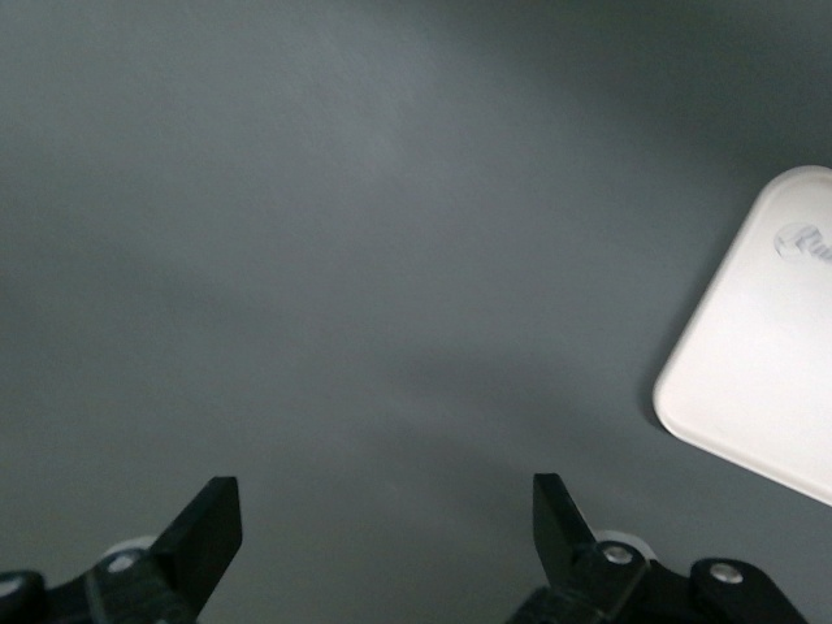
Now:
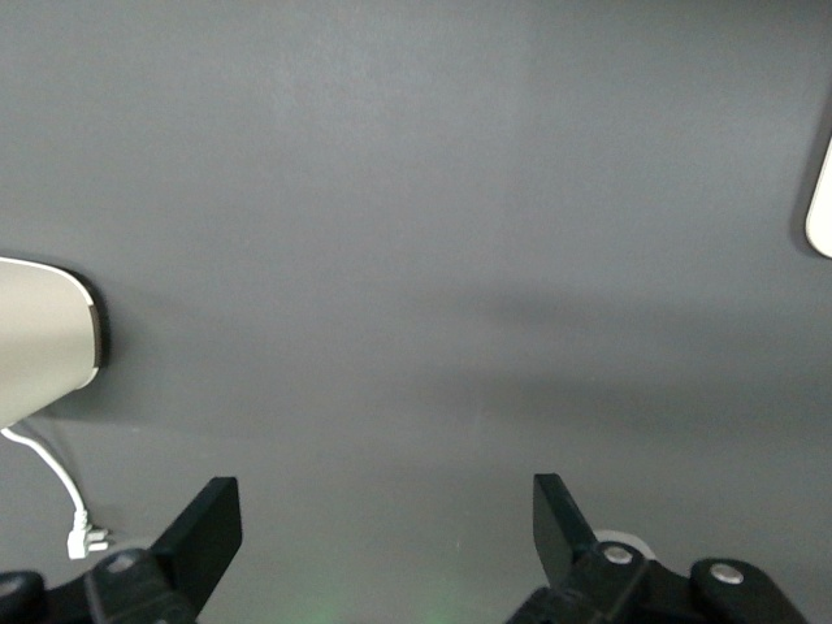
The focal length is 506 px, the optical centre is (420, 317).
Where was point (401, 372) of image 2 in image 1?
[182, 406]
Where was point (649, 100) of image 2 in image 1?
[525, 199]
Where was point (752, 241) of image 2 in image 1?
[598, 387]
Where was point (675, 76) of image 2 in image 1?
[558, 182]
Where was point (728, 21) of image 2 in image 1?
[625, 145]
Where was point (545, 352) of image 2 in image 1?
[346, 437]
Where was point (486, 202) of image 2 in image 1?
[325, 249]
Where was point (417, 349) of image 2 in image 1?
[208, 386]
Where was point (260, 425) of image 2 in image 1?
[8, 415]
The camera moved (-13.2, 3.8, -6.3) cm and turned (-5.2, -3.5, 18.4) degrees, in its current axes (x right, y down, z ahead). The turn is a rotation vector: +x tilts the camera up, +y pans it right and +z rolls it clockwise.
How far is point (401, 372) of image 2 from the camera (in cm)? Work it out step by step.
In image 1: (182, 406)
Lens distortion: small
Corrected for the turn = (182, 406) rotated by (5.2, 3.5, -18.4) degrees = (253, 421)
Parallax in x = 253 - 401 = -148 px
Pixels from centre = 253 - 420 = -167 px
Depth = (focal length * move right - pixels from centre * move ahead) / parallax = (506 * (-13.2) - (-167) * (-6.3)) / (-148) = (-6679.2 - 1052.1) / (-148) = -7731.3 / (-148) = 52.2 cm
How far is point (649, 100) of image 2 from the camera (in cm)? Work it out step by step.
In image 1: (525, 199)
Lens distortion: small
Corrected for the turn = (525, 199) rotated by (5.2, 3.5, -18.4) degrees = (508, 115)
Parallax in x = 508 - 649 = -141 px
Pixels from centre = 508 - 420 = 88 px
Depth = (focal length * move right - pixels from centre * move ahead) / parallax = (506 * (-13.2) - 88 * (-6.3)) / (-141) = (-6679.2 - (-554.4)) / (-141) = -6124.8 / (-141) = 43.4 cm
